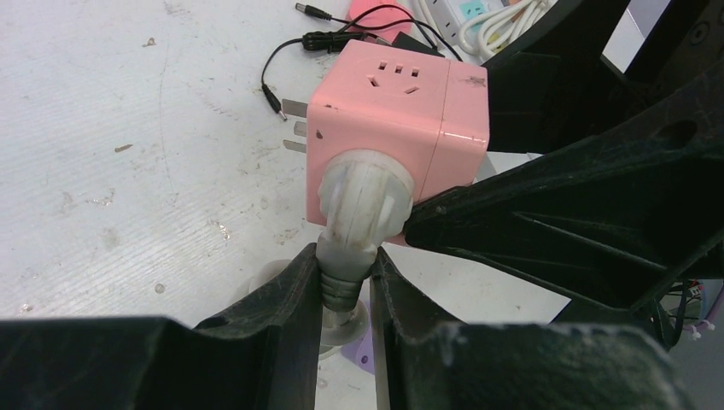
The z-distance from the camera to the pink socket cube at 397,111 is 11.7 centimetres.
From the lens, the spot at 282,140 is about 32.5 centimetres away.
The range offset of the spot at 422,40 beyond the spot at 35,110 is 13.7 centimetres.
From where the picture was taken, the spot at 641,294 is about 11.6 centimetres away.
Straight-line distance, the pink socket cube at 397,111 to the plug at 363,201: 3.0 centimetres.
The plug at 363,201 lies at roughly 11.5 centimetres from the camera.
The photo places the spot at 144,51 at a depth of 29.7 centimetres.
